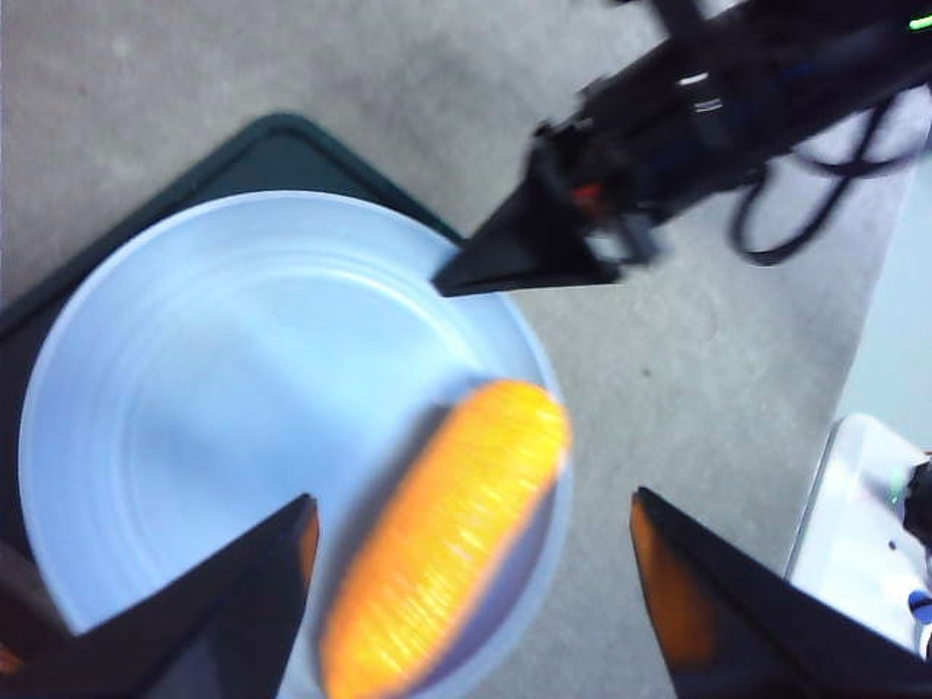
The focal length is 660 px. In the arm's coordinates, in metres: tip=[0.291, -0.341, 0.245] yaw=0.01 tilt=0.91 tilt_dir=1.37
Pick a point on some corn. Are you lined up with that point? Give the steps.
Corn: at (450, 567)
Where the gripper would land if lowered straight down: (384, 622)
Offset right in the image ≈ 0.025 m
Offset up in the image ≈ 0.022 m
Image right, in the arm's axes = (cos(yaw), sin(yaw)) = (cos(0.01), sin(0.01)) = (1.000, 0.010)
Image up, in the arm's axes = (-sin(yaw), cos(yaw)) = (-0.010, 1.000)
Move = offset right × image right + offset up × image up = 0.025 × (1.000, 0.010) + 0.022 × (-0.010, 1.000) = (0.025, 0.022) m
New position = tip + move = (0.291, -0.341) + (0.025, 0.022) = (0.316, -0.319) m
Length of the move = √(0.025² + 0.022²) = 0.033 m
Lined up (within 0.02 m)? 0.033 ≥ 0.02, so no
